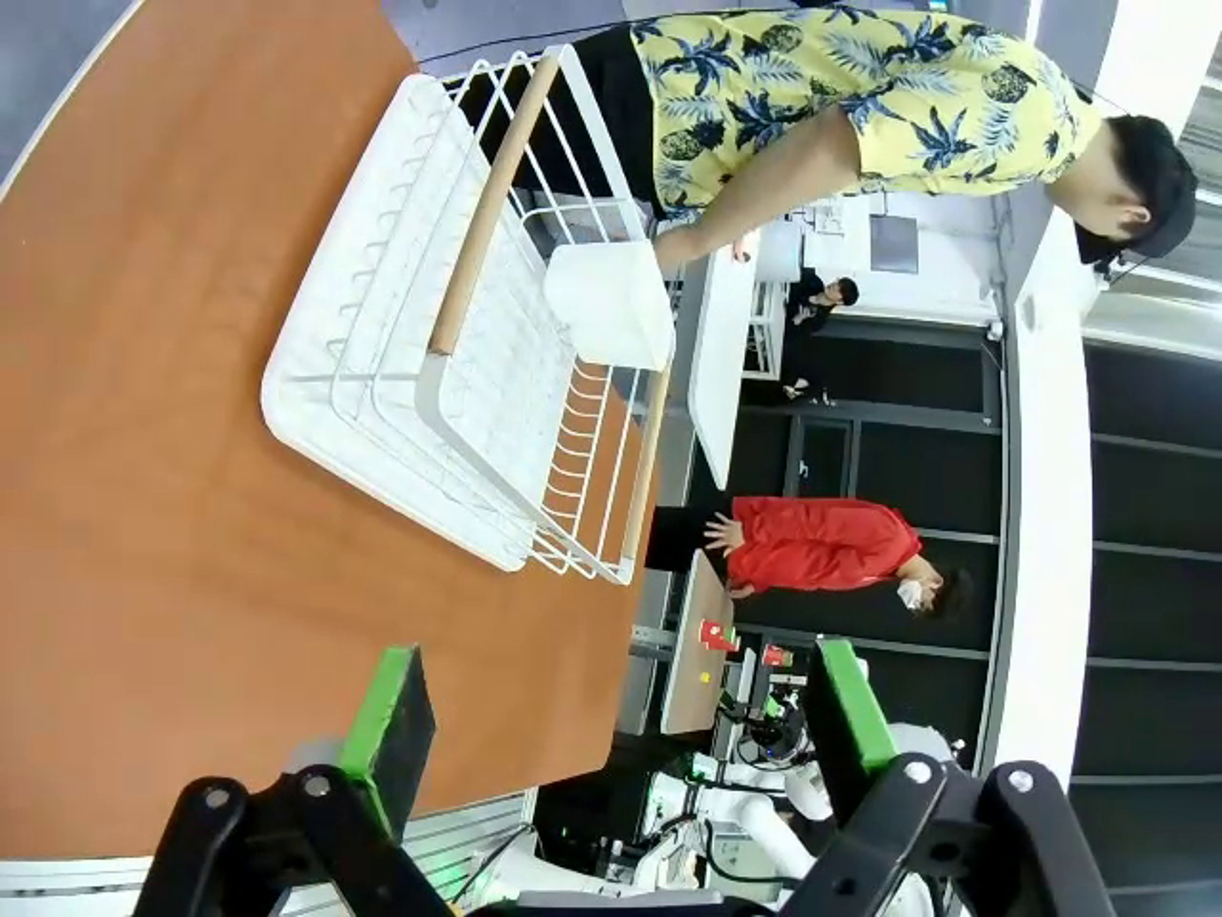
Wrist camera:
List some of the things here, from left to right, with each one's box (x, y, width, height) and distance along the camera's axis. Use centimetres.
white dish rack: [262, 46, 408, 537], 54.7 cm
white table: [661, 550, 72, 184], 230.7 cm
white table: [680, 231, 80, 258], 166.5 cm
red box: [701, 619, 38, 32], 236.1 cm

